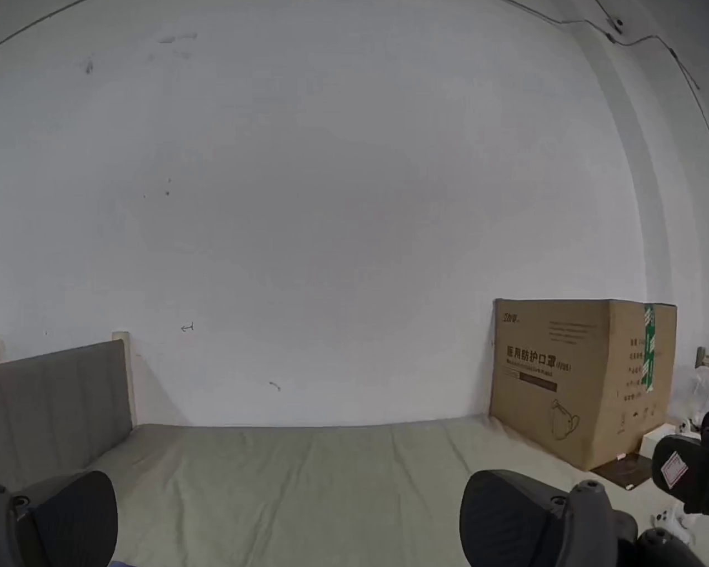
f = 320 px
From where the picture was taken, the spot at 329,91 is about 48.3 in away.
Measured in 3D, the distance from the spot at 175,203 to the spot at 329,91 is 31.5 in.
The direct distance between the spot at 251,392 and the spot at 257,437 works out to 7.0 in.
